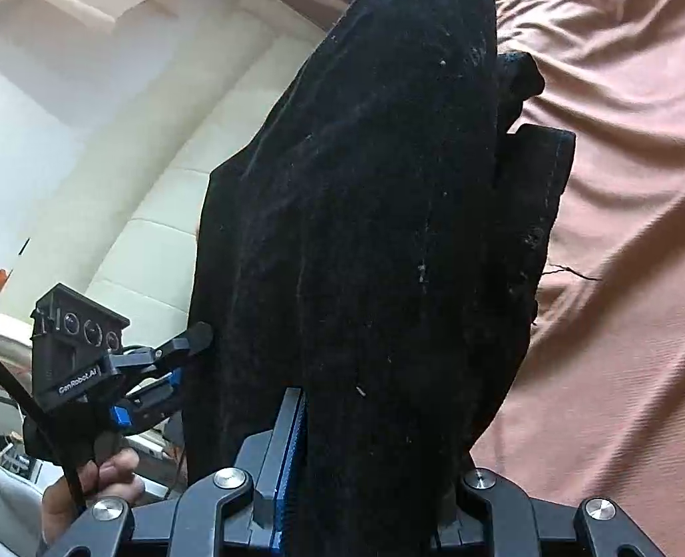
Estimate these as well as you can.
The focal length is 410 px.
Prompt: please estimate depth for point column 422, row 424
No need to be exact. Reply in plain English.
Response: As far as I can tell, point column 422, row 424 is 8cm from the camera.

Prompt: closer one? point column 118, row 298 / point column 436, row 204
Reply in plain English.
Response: Weighing point column 118, row 298 against point column 436, row 204 for camera distance, the nearer is point column 436, row 204.

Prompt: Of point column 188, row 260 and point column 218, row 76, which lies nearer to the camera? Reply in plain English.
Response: Of point column 188, row 260 and point column 218, row 76, the camera is closer to point column 188, row 260.

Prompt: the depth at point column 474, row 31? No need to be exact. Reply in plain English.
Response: Seen from the camera, point column 474, row 31 lies at a depth of 8cm.

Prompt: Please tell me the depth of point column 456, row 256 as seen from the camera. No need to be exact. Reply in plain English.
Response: The distance between the lens and point column 456, row 256 is 8cm.

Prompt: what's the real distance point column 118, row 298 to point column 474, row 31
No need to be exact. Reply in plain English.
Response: The distance of point column 118, row 298 from point column 474, row 31 is about 140cm.

